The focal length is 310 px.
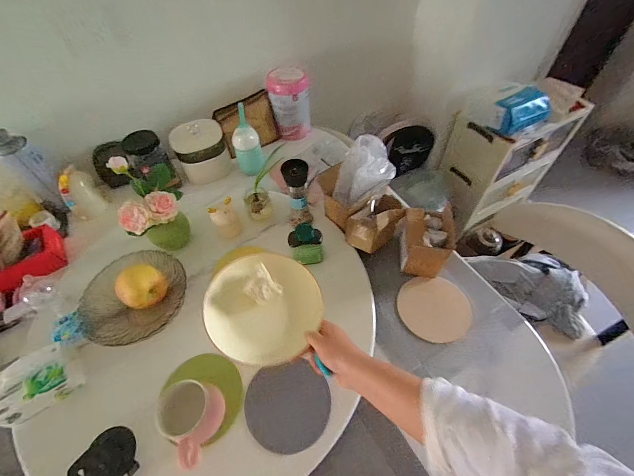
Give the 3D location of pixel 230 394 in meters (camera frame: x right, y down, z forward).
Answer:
(-0.161, 0.292, 0.573)

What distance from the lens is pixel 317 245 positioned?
69.1cm

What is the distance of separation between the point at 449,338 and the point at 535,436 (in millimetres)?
350

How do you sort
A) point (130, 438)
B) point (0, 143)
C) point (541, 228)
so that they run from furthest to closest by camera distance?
point (541, 228), point (0, 143), point (130, 438)

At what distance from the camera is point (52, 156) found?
856 millimetres

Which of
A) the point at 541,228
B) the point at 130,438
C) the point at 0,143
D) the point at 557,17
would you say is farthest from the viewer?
the point at 557,17

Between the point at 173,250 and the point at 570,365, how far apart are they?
122.5cm

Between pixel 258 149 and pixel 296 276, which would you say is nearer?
pixel 296 276

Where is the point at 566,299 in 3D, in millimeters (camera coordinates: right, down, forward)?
(815, 200, 1003)

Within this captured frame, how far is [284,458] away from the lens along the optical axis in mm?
526

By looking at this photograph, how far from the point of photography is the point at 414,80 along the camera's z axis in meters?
1.266

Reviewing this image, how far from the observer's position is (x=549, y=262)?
104.7cm

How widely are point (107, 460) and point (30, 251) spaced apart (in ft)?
1.960

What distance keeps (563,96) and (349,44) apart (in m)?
0.866

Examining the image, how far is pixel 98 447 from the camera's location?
0.494 meters

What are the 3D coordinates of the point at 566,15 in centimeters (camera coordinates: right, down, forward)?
(93.5, -83.5, 115.4)

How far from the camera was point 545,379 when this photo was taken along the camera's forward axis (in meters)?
0.595

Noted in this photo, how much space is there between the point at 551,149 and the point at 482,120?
1.762 feet

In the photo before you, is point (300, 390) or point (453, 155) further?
point (453, 155)

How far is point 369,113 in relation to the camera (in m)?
1.374

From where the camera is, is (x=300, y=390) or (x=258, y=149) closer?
(x=300, y=390)

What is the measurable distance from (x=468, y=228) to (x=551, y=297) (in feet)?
1.672

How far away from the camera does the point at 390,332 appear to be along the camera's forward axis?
0.653m
